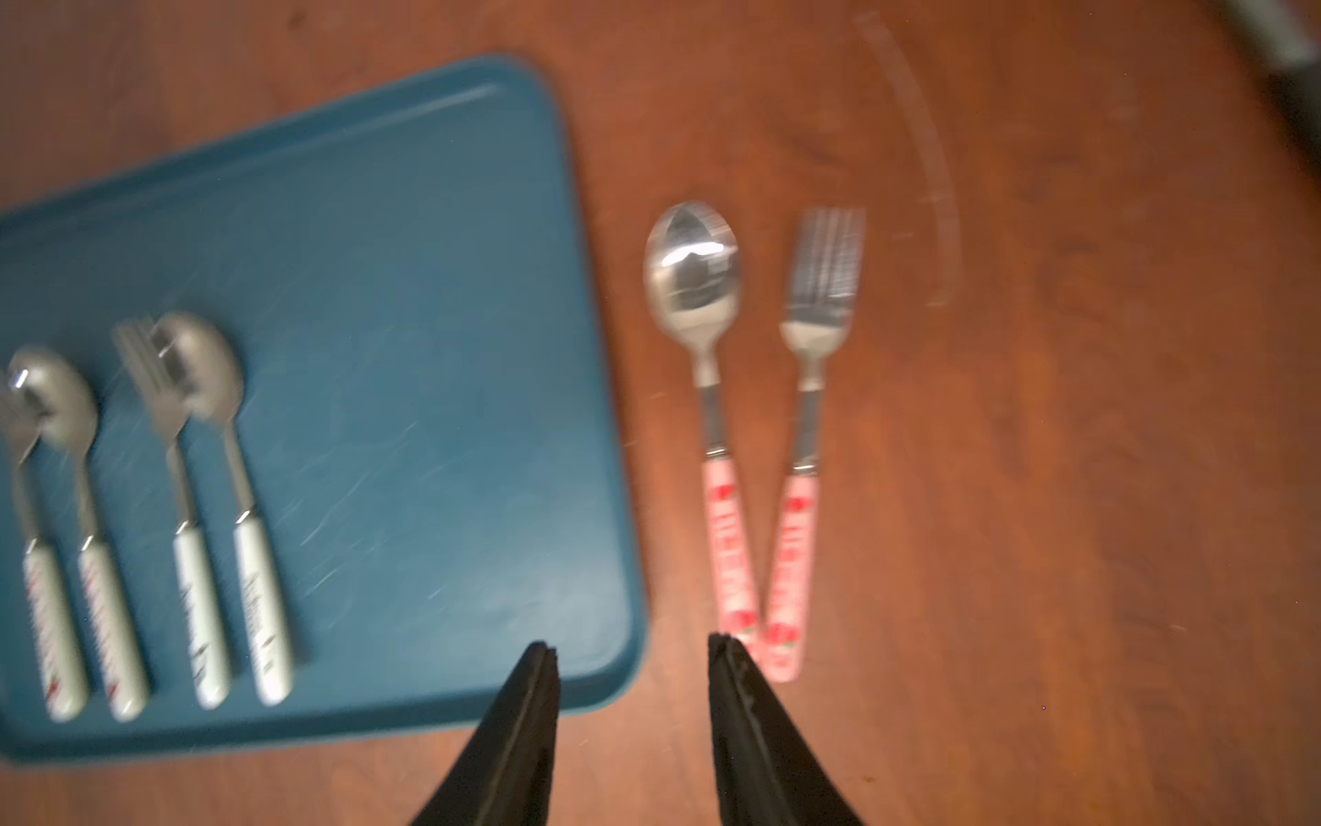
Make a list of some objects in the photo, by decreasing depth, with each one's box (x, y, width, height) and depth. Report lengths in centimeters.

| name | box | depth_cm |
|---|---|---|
| fork with white handle | [113, 319, 119, 391] | 22.7 |
| spoon with white handle | [153, 312, 140, 394] | 22.6 |
| blue tray | [0, 58, 645, 705] | 21.8 |
| fork with white handle | [761, 209, 104, 473] | 19.3 |
| spoon with white handle | [644, 202, 116, 457] | 19.1 |

